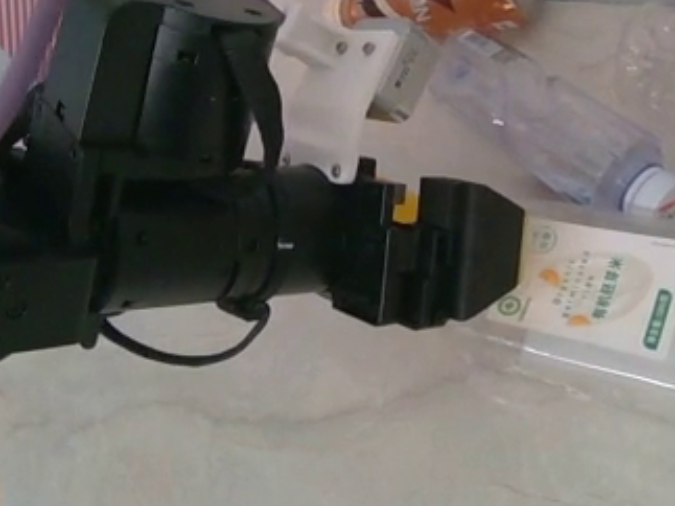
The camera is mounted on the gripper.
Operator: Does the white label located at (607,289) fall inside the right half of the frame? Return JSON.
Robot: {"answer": "yes"}
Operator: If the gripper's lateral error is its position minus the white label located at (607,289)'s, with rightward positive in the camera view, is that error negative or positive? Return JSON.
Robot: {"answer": "negative"}
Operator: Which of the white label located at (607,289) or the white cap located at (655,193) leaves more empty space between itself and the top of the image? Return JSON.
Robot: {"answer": "the white label"}
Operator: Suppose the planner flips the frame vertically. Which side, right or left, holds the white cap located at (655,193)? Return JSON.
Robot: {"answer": "right"}
